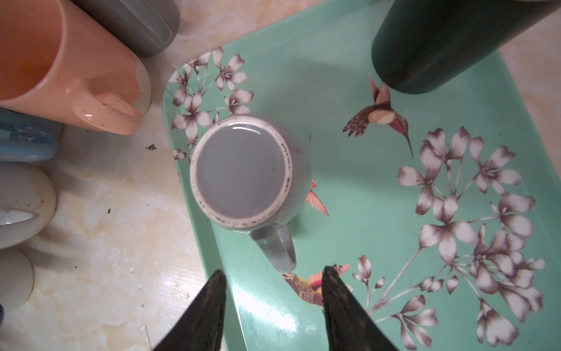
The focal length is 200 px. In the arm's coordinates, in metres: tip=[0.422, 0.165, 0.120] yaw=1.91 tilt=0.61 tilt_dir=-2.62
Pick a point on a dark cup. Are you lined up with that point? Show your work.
Dark cup: at (439, 45)
Spot straight below the gripper: (282, 235)
Offset right in the image: about 0.110 m
Offset up in the image: about 0.130 m
Image right, in the arm's axes = (cos(yaw), sin(yaw)) = (cos(1.91), sin(1.91)) = (-0.333, 0.943)
Image up, in the arm's axes = (-sin(yaw), cos(yaw)) = (-0.943, -0.333)
Move = offset right * image right + offset up * image up = 0.110 * (-0.333, 0.943) + 0.130 * (-0.943, -0.333) = (-0.159, 0.060) m
New position = tip + move = (0.422, 0.165) + (-0.159, 0.060) = (0.263, 0.225) m
Length of the move = sqrt((-0.159)^2 + 0.060^2) = 0.170 m
Lined up (within 0.02 m)? 0.170 >= 0.02, so no
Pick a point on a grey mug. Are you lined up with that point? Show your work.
Grey mug: at (242, 173)
Spot straight below the gripper: (282, 235)
Offset right in the image: about -0.014 m
Offset up in the image: about 0.047 m
Image right, in the arm's axes = (cos(yaw), sin(yaw)) = (cos(1.91), sin(1.91)) = (-0.333, 0.943)
Image up, in the arm's axes = (-sin(yaw), cos(yaw)) = (-0.943, -0.333)
Move = offset right * image right + offset up * image up = -0.014 * (-0.333, 0.943) + 0.047 * (-0.943, -0.333) = (-0.040, -0.029) m
New position = tip + move = (0.422, 0.165) + (-0.040, -0.029) = (0.382, 0.136) m
Length of the move = sqrt((-0.040)^2 + (-0.029)^2) = 0.049 m
Lined up (within 0.02 m)? 0.049 >= 0.02, so no
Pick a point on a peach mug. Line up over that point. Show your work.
Peach mug: at (45, 60)
Spot straight below the gripper: (282, 235)
Offset right in the image: about -0.219 m
Offset up in the image: about 0.154 m
Image right, in the arm's axes = (cos(yaw), sin(yaw)) = (cos(1.91), sin(1.91)) = (-0.333, 0.943)
Image up, in the arm's axes = (-sin(yaw), cos(yaw)) = (-0.943, -0.333)
Move = offset right * image right + offset up * image up = -0.219 * (-0.333, 0.943) + 0.154 * (-0.943, -0.333) = (-0.072, -0.258) m
New position = tip + move = (0.422, 0.165) + (-0.072, -0.258) = (0.350, -0.093) m
Length of the move = sqrt((-0.072)^2 + (-0.258)^2) = 0.268 m
Already lined up (within 0.02 m)? 0.268 >= 0.02, so no
